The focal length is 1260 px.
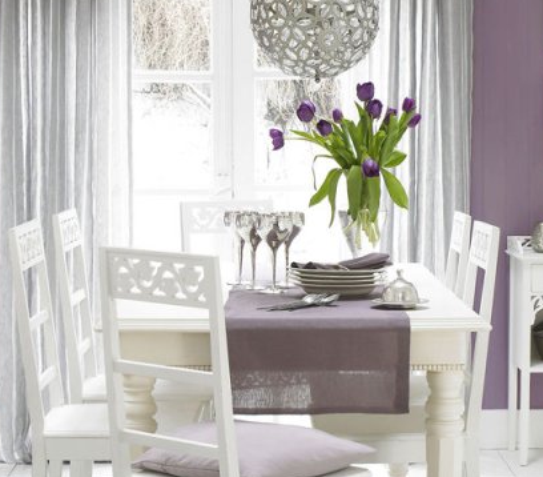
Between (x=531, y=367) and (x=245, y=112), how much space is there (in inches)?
59.3

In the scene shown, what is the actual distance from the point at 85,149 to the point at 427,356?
222 centimetres

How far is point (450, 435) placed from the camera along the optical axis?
3.05 metres

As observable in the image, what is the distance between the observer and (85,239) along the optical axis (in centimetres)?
487

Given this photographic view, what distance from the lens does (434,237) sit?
4.85m

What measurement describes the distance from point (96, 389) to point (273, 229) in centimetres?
69

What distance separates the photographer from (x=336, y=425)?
3.26 meters

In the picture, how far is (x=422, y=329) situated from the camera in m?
3.03

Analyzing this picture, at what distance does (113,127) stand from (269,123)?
62cm

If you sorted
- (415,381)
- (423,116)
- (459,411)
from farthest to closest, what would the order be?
(423,116) → (415,381) → (459,411)

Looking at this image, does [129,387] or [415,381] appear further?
[415,381]

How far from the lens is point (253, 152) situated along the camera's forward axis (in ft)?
16.6

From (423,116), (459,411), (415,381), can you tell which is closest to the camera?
(459,411)

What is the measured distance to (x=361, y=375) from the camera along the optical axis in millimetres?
3027

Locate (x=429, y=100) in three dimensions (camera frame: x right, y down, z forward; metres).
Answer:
(0.61, -0.53, 4.84)

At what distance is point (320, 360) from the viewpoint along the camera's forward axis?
9.91ft

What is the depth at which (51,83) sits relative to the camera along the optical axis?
487cm

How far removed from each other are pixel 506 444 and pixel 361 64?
63.9 inches

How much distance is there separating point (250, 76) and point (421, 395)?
1966 mm

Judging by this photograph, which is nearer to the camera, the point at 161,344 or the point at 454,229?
the point at 161,344

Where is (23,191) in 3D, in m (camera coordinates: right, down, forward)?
(-0.95, -0.18, 4.88)

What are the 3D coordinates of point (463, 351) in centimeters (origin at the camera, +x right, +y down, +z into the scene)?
(47, 27, 303)

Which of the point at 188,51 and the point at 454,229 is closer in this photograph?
the point at 454,229
